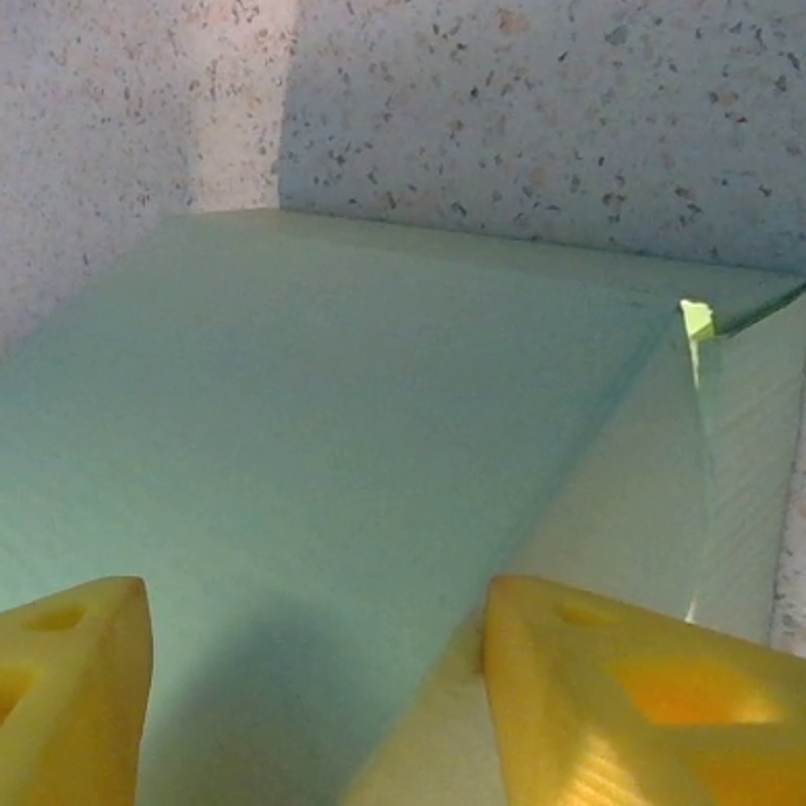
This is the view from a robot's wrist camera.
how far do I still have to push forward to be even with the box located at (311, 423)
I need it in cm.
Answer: 3.7 centimetres
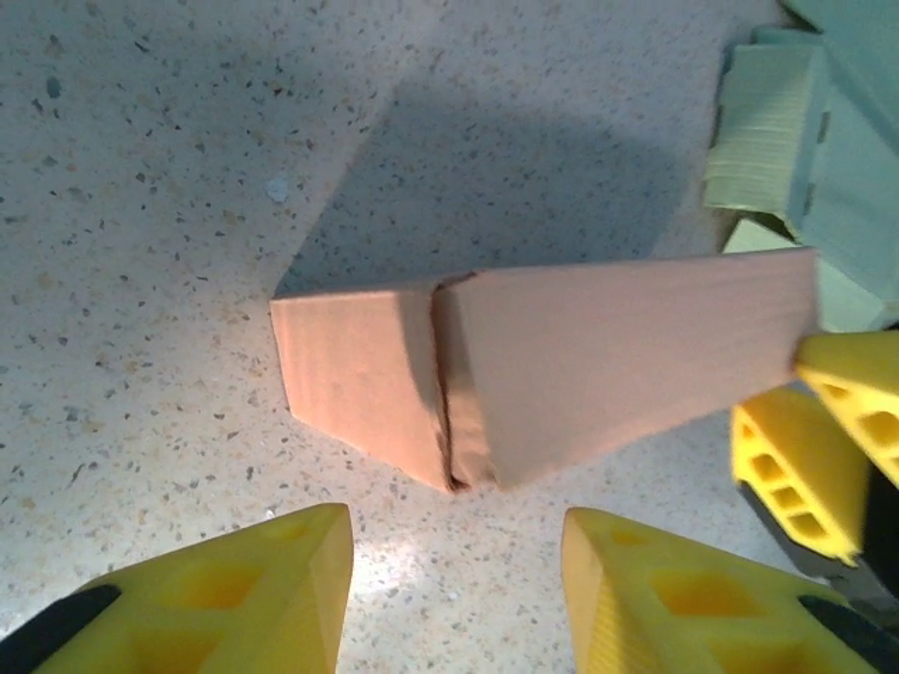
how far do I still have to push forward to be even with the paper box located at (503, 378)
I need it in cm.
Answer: 1.9 centimetres
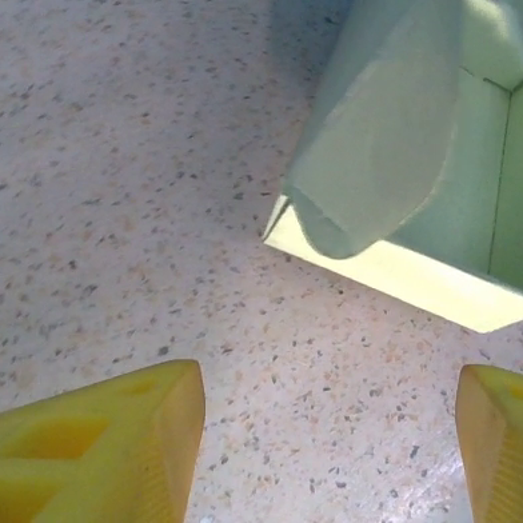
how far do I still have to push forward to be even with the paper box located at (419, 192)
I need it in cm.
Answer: 2.8 centimetres
